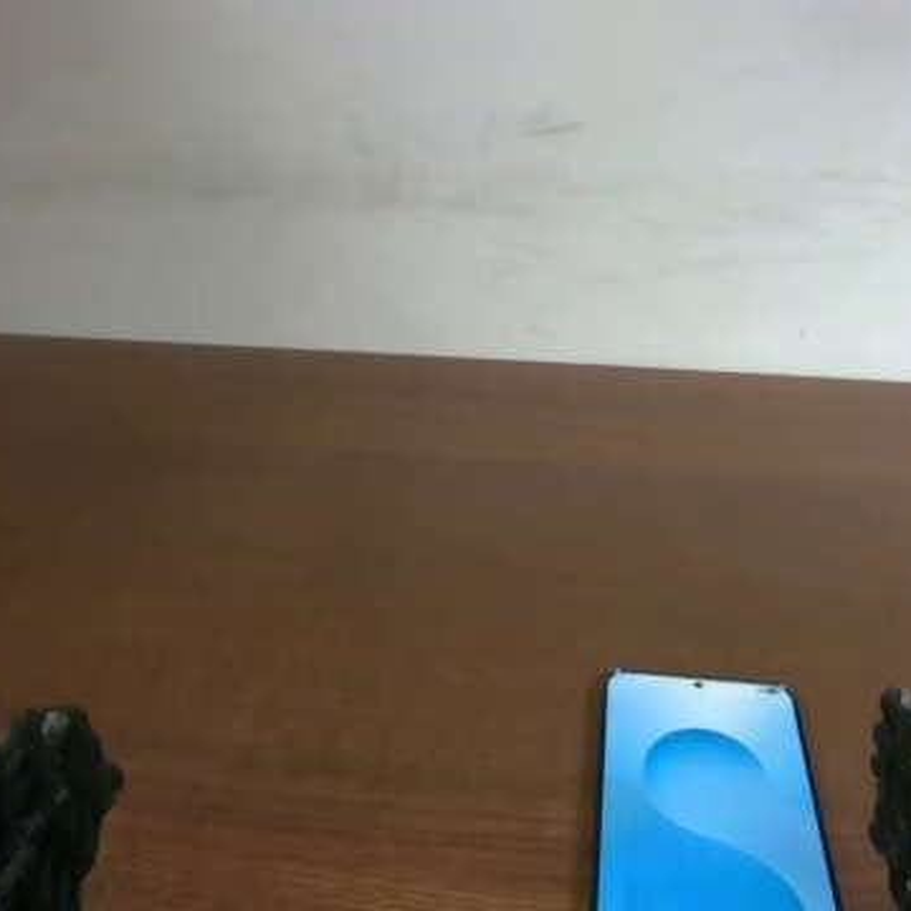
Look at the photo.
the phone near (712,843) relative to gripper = 7.1 centimeters to the right, 16.0 centimeters down and 11.5 centimeters forward
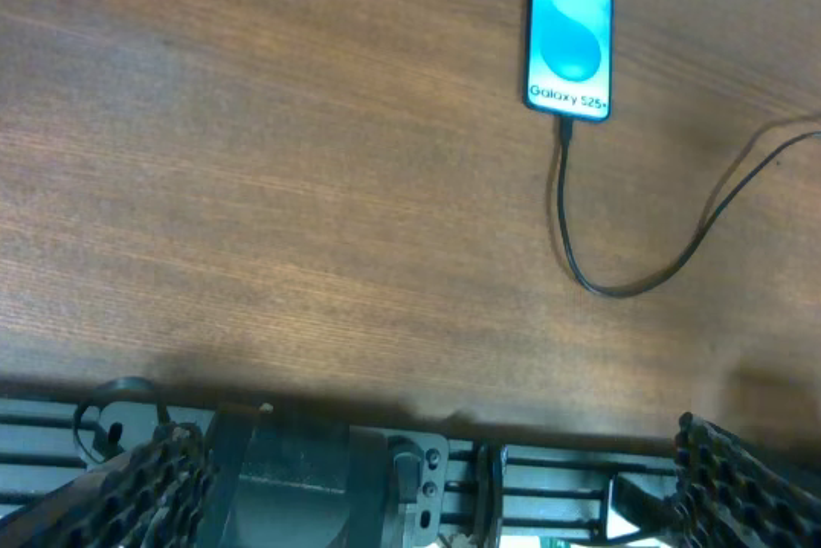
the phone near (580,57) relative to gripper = 10.9 centimeters to the right, 5.4 centimeters up and 37.2 centimeters forward
